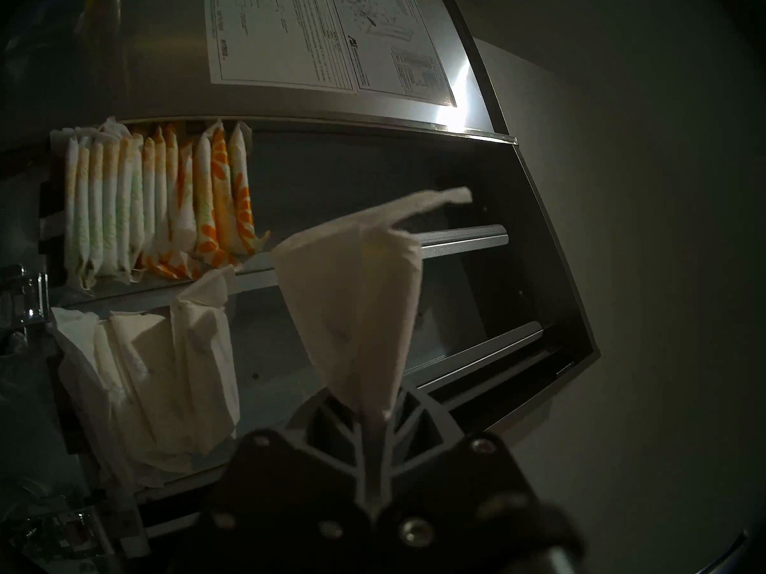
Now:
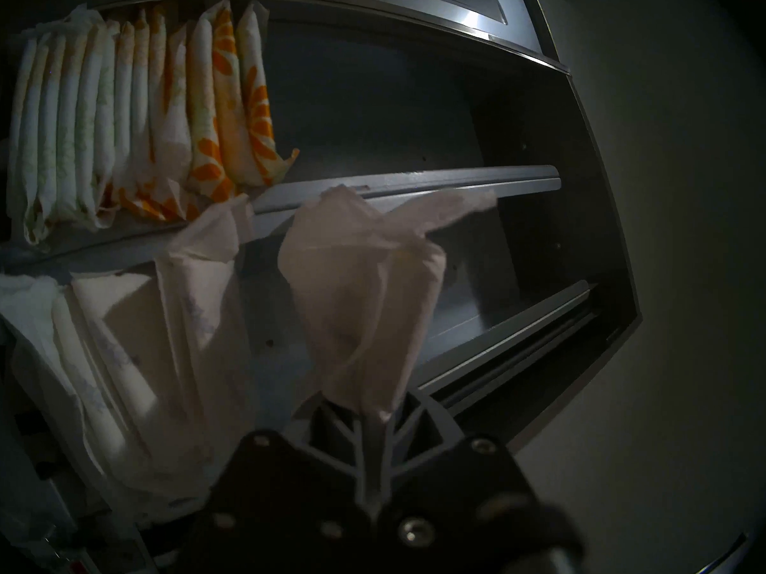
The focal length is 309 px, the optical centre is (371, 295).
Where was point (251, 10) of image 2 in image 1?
[238, 129]
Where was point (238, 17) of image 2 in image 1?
[229, 135]
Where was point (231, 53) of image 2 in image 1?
[224, 164]
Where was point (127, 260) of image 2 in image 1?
[150, 304]
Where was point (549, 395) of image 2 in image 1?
[491, 420]
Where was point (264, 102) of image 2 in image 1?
[247, 198]
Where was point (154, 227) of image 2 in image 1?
[169, 283]
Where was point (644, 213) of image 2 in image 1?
[619, 257]
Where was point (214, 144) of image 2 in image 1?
[212, 228]
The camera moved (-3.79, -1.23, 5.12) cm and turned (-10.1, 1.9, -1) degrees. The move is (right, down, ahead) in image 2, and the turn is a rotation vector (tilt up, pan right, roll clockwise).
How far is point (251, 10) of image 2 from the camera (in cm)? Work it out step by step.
In image 1: (238, 129)
Lens distortion: too large to triangulate
Depth: about 12.6 cm
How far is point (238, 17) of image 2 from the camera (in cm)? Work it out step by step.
In image 1: (229, 135)
Lens distortion: too large to triangulate
Depth: about 12.7 cm
